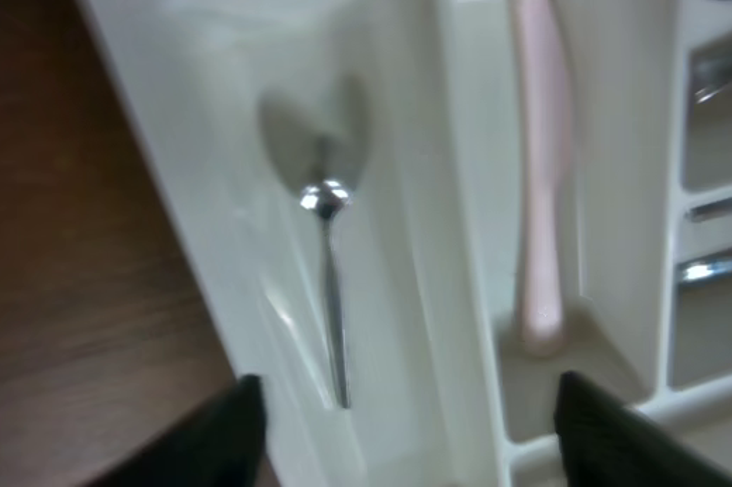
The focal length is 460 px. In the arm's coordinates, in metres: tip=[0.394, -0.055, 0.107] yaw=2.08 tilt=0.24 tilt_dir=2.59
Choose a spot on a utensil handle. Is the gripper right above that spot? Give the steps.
Utensil handle: at (332, 282)
Spot straight below the gripper: (357, 226)
Error right in the image ~ -0.012 m
Error up in the image ~ -0.026 m
Image right, in the arm's axes = (cos(yaw), sin(yaw)) = (cos(2.08), sin(2.08)) = (-0.487, 0.873)
Image up, in the arm's axes = (-sin(yaw), cos(yaw)) = (-0.873, -0.487)
Move = error right * image right + error up * image up = -0.012 * (-0.487, 0.873) + (-0.026) * (-0.873, -0.487) = (0.029, 0.002) m
Target = tip + move = (0.394, -0.055) + (0.029, 0.002) = (0.423, -0.053) m
Distance to move = sqrt(0.029**2 + 0.002**2) = 0.029 m
Lined up (within 0.02 m)? 0.029 >= 0.02, so no
